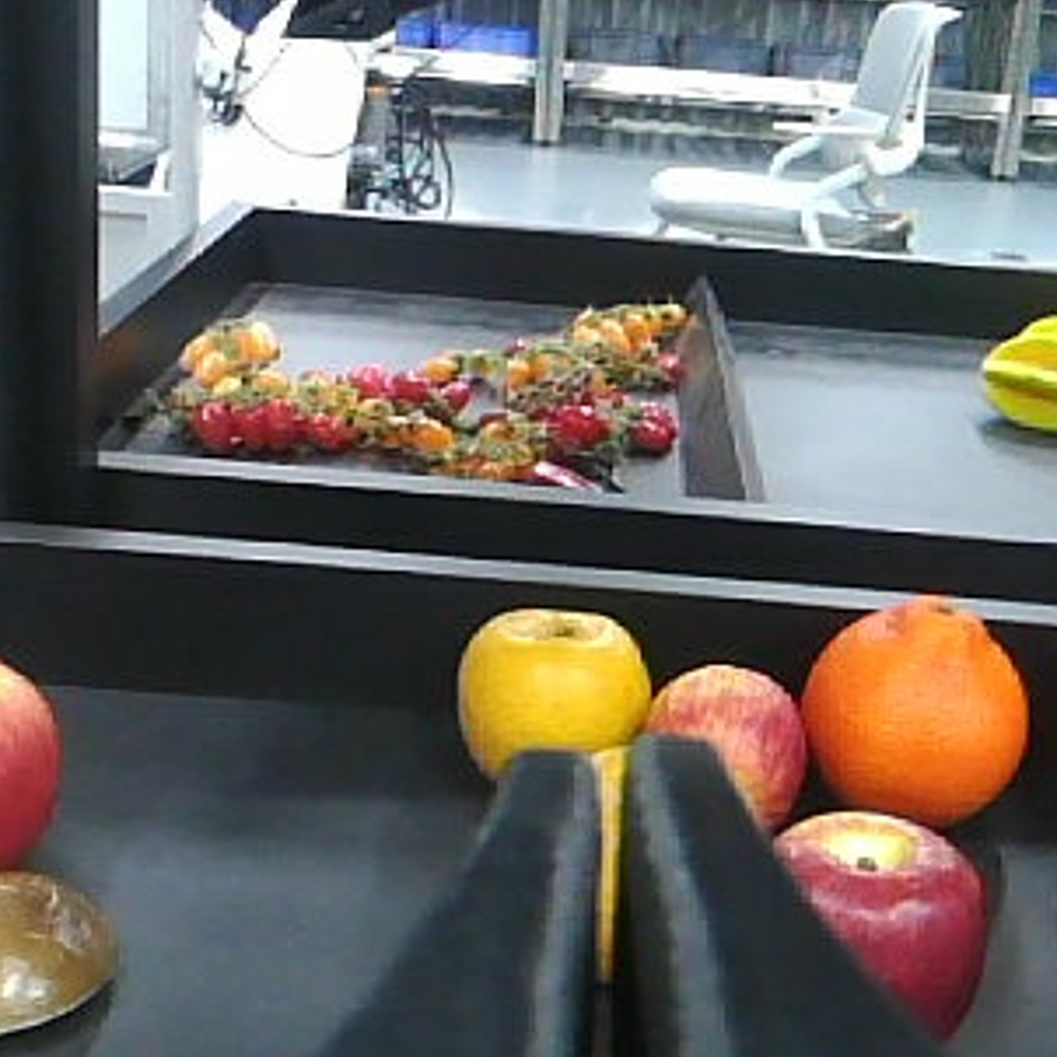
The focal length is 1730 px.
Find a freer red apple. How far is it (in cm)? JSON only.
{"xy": [887, 883], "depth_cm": 55.5}
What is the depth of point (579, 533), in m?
0.873
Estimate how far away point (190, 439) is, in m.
1.105
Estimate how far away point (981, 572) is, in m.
0.875
